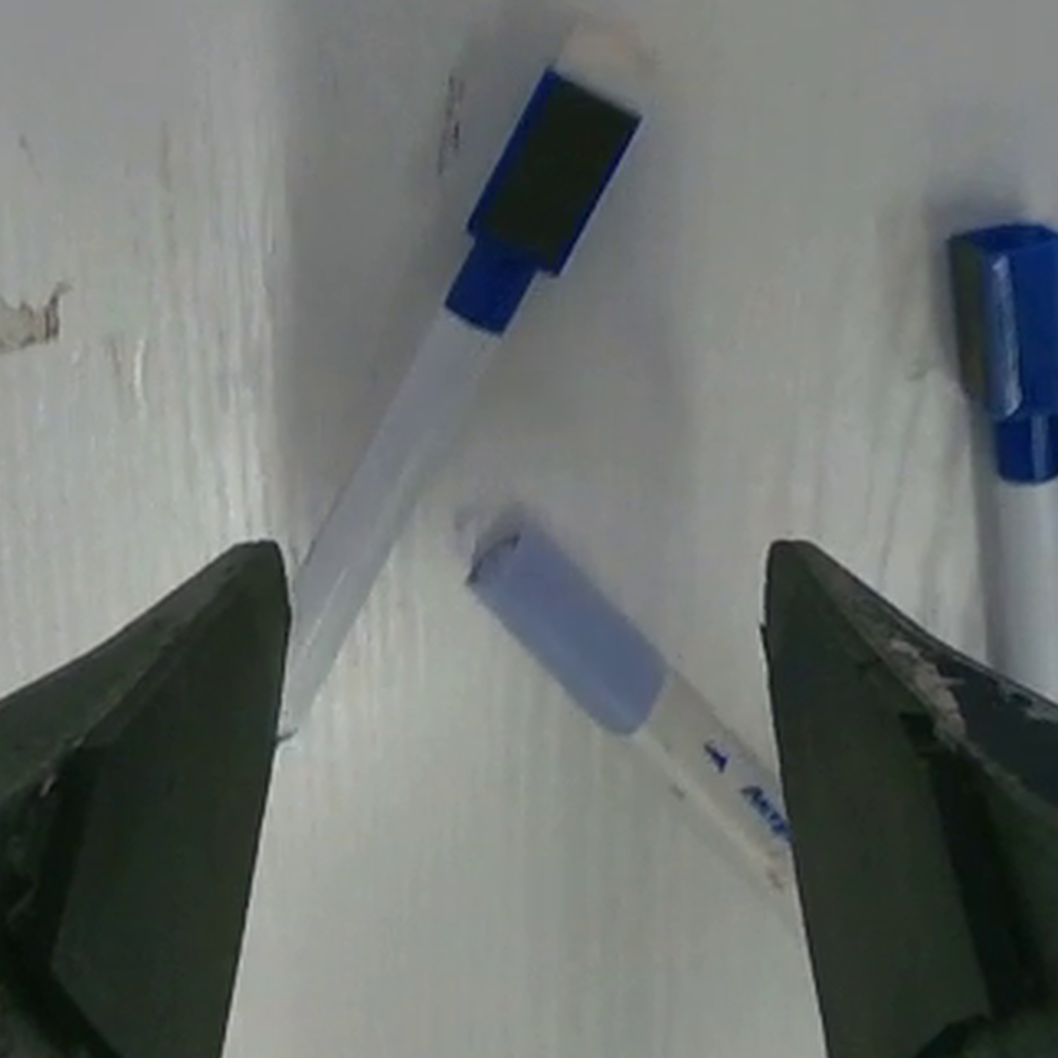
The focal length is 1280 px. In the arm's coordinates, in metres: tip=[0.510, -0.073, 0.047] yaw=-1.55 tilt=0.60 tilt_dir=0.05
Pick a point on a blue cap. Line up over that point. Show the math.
Blue cap: at (1013, 289)
Where the gripper would land: (526, 478)
Error right in the image ≈ 0.061 m
Error up in the image ≈ 0.028 m
Image right, in the arm's axes = (cos(yaw), sin(yaw)) = (cos(-1.55), sin(-1.55)) = (0.021, -1.000)
Image up, in the arm's axes = (-sin(yaw), cos(yaw)) = (1.000, 0.021)
Move = error right × image right + error up × image up = 0.061 × (0.021, -1.000) + 0.028 × (1.000, 0.021) = (0.029, -0.060) m
New position = tip + move = (0.510, -0.073) + (0.029, -0.060) = (0.539, -0.133) m
Length of the move = √(0.029² + (-0.060)²) = 0.067 m
Already lined up (within 0.02 m)? 0.067 ≥ 0.02, so no
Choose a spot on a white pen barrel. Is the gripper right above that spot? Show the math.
White pen barrel: at (1033, 558)
Where the gripper would land: (526, 478)
Error right in the image ≈ 0.070 m
Error up in the image ≈ -0.010 m
Image right, in the arm's axes = (cos(yaw), sin(yaw)) = (cos(-1.55), sin(-1.55)) = (0.021, -1.000)
Image up, in the arm's axes = (-sin(yaw), cos(yaw)) = (1.000, 0.021)
Move = error right × image right + error up × image up = 0.070 × (0.021, -1.000) + (-0.010) × (1.000, 0.021) = (-0.009, -0.070) m
New position = tip + move = (0.510, -0.073) + (-0.009, -0.070) = (0.501, -0.143) m
Length of the move = √((-0.009)² + (-0.070)²) = 0.071 m
Lined up (within 0.02 m)? 0.071 ≥ 0.02, so no
